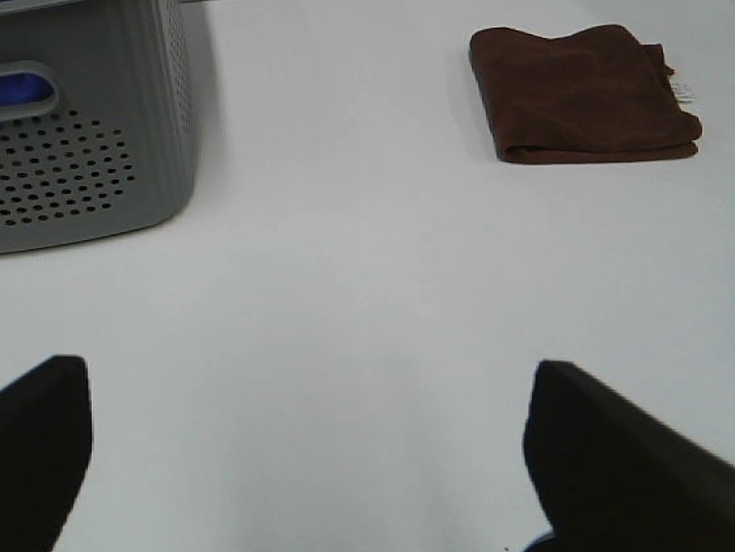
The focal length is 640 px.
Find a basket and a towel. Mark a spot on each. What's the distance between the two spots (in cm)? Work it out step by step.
Basket: at (93, 161), depth ≈ 41.8 cm
Towel: at (584, 96), depth ≈ 57.1 cm
Offset across the image ≈ 38.7 cm
Depth offset = 57.1 − 41.8 = 15.3 cm
Distance = √(offset across the image² + depth offset²) = √(38.7² + 15.3²) = 41.6 cm
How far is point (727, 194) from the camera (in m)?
0.50
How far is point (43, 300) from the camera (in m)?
0.44
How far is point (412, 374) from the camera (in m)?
0.41
